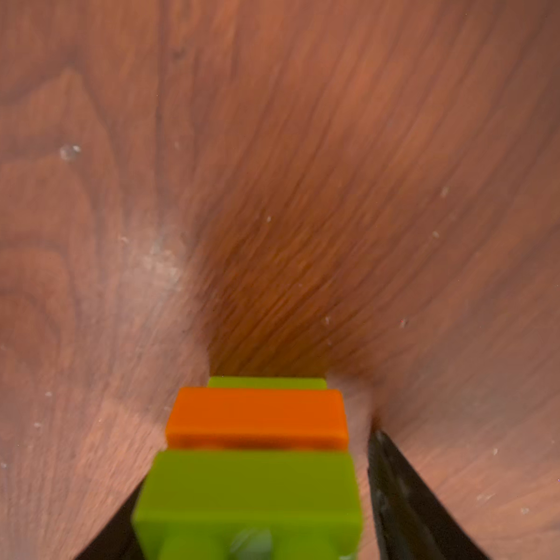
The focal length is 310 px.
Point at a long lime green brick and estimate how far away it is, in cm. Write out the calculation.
Location: (219, 502)
Edge pixels: (136, 504), (360, 504)
Size in the image = 360 - 136 = 224 px
True size ≈ 3.6 cm
Distance = focal length · true size / size in the image = 310 · 3.6 / 224 = 5.0 cm
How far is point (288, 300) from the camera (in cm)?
7.5
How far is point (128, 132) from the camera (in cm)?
6.1
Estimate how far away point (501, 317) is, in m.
0.076
